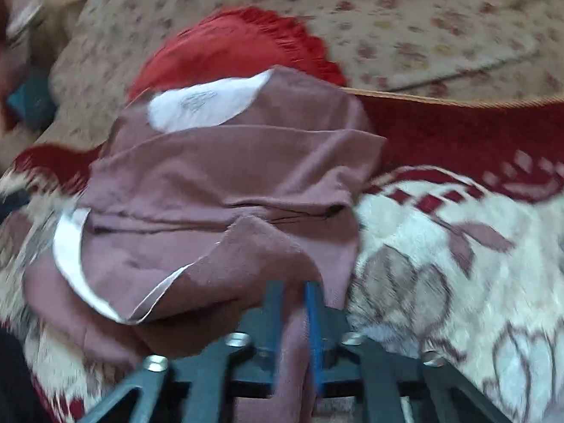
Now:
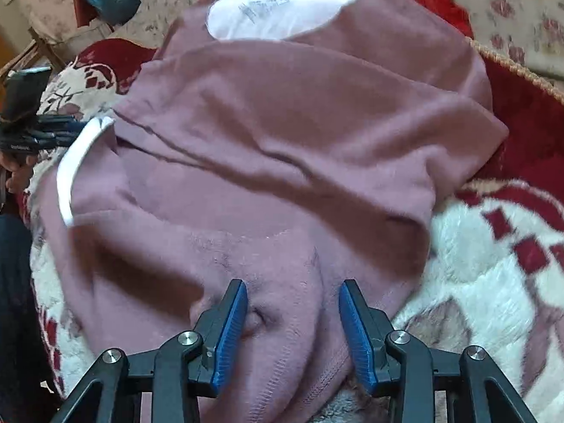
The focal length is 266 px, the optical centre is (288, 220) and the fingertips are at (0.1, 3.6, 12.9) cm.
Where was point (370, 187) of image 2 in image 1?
[308, 200]
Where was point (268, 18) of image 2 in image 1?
[204, 109]
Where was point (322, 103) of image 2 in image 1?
[260, 161]
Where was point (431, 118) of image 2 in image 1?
[332, 150]
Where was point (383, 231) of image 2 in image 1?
[325, 222]
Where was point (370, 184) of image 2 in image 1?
[309, 198]
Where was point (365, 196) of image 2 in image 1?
[308, 205]
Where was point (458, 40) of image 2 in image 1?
[336, 92]
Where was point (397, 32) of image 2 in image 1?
[297, 99]
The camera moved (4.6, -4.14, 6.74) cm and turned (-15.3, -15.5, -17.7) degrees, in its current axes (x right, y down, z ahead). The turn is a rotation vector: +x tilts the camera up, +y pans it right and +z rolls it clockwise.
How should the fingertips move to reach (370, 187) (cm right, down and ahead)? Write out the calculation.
Match in image 1: (308, 200)
Lens distortion: small
Without the rotation = (308, 200) rotated by (15.3, 15.5, 17.7) degrees = (404, 142)
Shift in y = 142 − 187 = -45 px
Pixels from centre = 142 − 220 = -78 px
Depth = (focal length × move down − pixels from centre × move ahead) ÷ shift = (266 × (-4.14) − (-78) × 6.74) ÷ (-45) = (-1101.24 − (-525.72)) ÷ (-45) = -575.52 ÷ (-45) = 12.8 cm
Right of the camera ≈ 4.1 cm
Down from the camera ≈ -1.6 cm
Offset = (right, down, depth) − fingertips = (4.1, -1.6, 12.8) − (0.1, 3.6, 12.9) = (4.0, -5.2, -0.1) cm
Between the fingers? no
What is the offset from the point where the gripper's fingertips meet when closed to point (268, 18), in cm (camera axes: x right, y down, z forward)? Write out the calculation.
Match in image 1: (204, 109)
Lens distortion: significant, but it mostly cancels in the depth
Without the rotation = (204, 109) rotated by (15.3, 15.5, 17.7) degrees = (324, 6)
Shift in x = 324 − 268 = 56 px
Pixels from centre = 324 − 288 = 36 px
Depth = (focal length × move right − pixels from centre × move ahead) ÷ shift = (266 × 4.6 − 36 × 6.74) ÷ 56 = (1223.6 − 242.64) ÷ 56 = 980.96 ÷ 56 = 17.5 cm
Right of the camera ≈ -1.7 cm
Down from the camera ≈ -17.0 cm
Offset = (right, down, depth) − fingertips = (-1.7, -17.0, 17.5) − (0.1, 3.6, 12.9) = (-1.8, -20.6, 4.6) cm
Between the fingers? no
